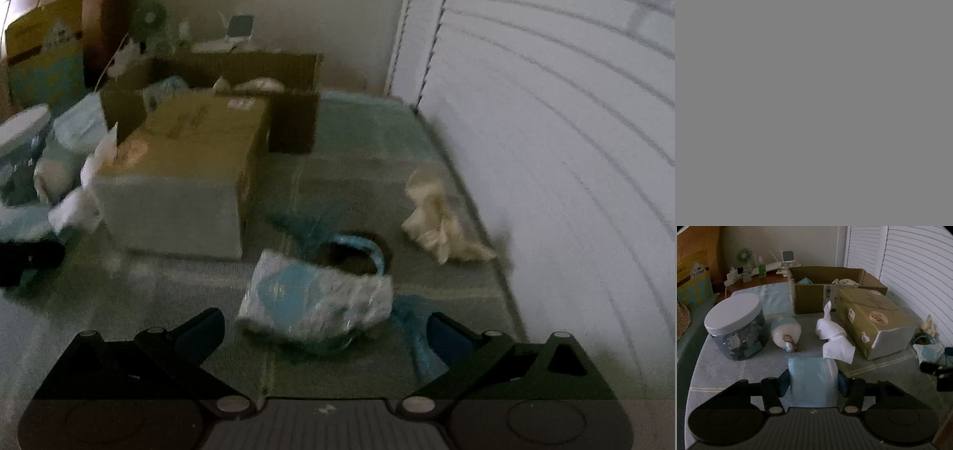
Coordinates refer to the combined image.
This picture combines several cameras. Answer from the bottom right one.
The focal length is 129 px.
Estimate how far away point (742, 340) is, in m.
0.16
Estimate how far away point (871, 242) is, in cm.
46.3
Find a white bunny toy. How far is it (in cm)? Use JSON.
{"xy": [832, 334], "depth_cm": 17.9}
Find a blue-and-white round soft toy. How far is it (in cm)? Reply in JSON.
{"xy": [786, 332], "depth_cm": 16.9}
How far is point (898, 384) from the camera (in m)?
0.15
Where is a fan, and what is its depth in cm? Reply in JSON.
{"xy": [743, 257], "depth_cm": 51.2}
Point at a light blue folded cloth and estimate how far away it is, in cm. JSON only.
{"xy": [811, 377], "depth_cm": 11.6}
